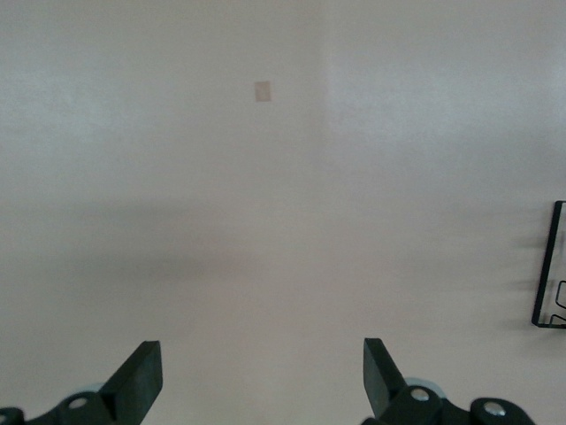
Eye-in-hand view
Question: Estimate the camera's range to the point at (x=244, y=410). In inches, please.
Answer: I'd say 24.8 inches.

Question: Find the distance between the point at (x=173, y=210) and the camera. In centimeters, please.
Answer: Close to 55.7 centimeters.

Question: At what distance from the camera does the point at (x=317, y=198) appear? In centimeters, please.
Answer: It's roughly 55.9 centimeters from the lens.

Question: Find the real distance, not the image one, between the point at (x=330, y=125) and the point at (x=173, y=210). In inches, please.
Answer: About 11.2 inches, straight-line.

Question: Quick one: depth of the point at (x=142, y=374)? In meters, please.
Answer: 0.131 meters.

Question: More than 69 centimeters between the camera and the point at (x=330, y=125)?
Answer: no

